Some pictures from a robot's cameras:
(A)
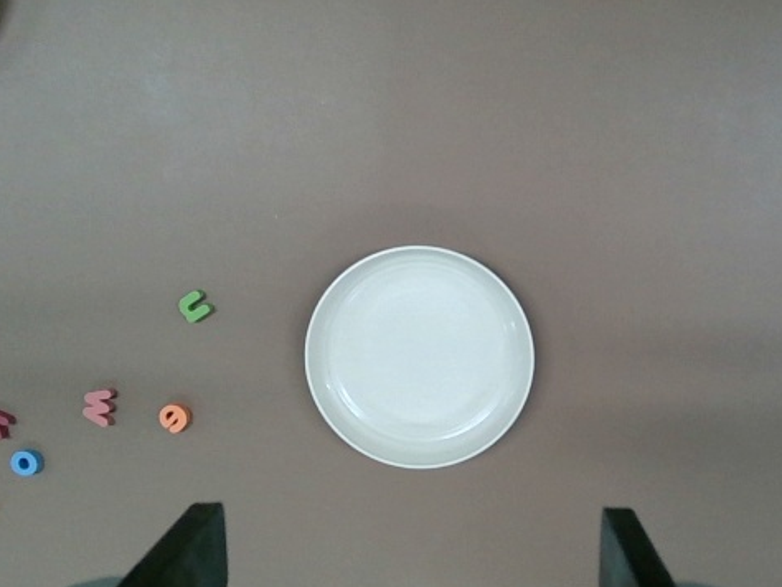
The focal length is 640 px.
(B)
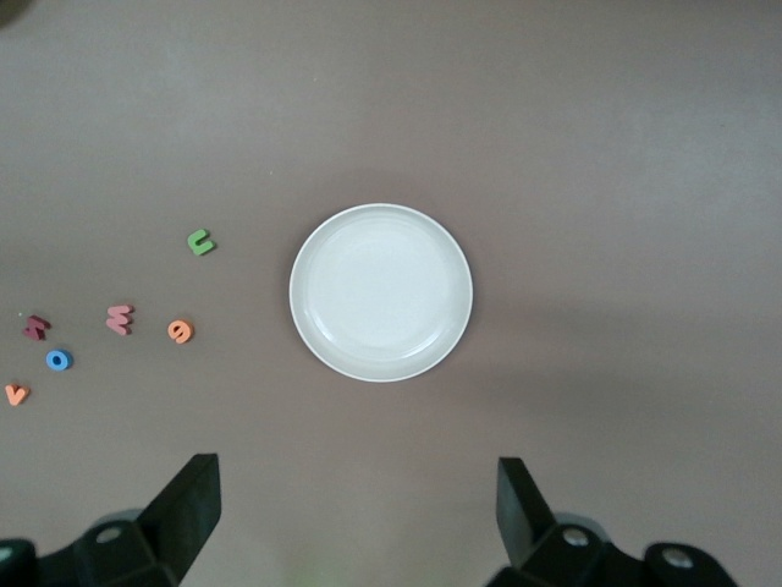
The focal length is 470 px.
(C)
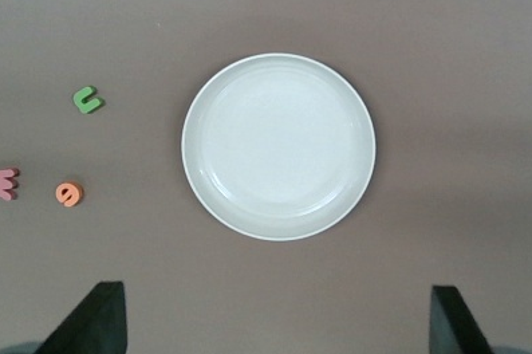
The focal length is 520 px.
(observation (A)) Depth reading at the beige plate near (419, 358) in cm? It's about 57.1 cm away.
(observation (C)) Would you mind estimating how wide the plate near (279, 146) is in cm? Probably around 19.9 cm.
